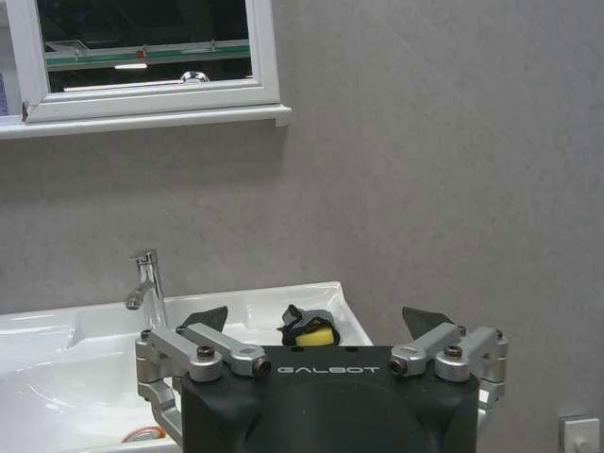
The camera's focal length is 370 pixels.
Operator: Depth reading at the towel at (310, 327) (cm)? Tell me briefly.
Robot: Roughly 64.9 centimetres.
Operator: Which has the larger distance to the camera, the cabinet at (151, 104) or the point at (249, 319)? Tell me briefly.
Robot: Looks like the point at (249, 319).
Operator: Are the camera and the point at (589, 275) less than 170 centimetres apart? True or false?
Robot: True.
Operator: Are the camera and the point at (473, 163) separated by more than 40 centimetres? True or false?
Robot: True.
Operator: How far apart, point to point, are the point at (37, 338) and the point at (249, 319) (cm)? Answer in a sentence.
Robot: I get 45.1 centimetres.
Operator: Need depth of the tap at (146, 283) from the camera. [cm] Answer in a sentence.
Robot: Its depth is about 74.2 centimetres.
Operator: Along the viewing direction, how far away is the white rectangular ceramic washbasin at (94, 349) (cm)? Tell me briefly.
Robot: 75.7 centimetres.
